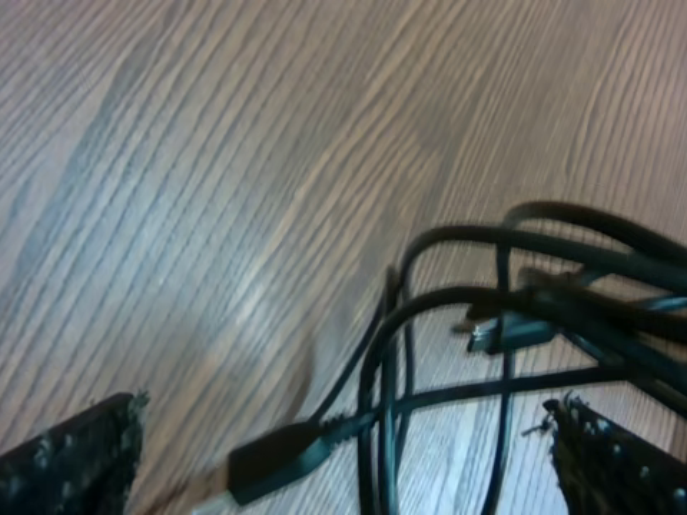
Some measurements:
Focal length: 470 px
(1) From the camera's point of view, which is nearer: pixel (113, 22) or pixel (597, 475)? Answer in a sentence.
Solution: Comparing how far pixel (113, 22) and pixel (597, 475) are from the camera, the nearer is pixel (597, 475).
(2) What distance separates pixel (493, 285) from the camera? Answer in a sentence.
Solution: Relative to the camera, pixel (493, 285) sits at a depth of 32.0 cm.
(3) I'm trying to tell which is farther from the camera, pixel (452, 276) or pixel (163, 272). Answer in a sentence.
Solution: From the camera's viewpoint, the farther of pixel (452, 276) and pixel (163, 272) is pixel (452, 276).
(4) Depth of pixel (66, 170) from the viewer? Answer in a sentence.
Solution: Pixel (66, 170) is at a depth of 24.3 cm.
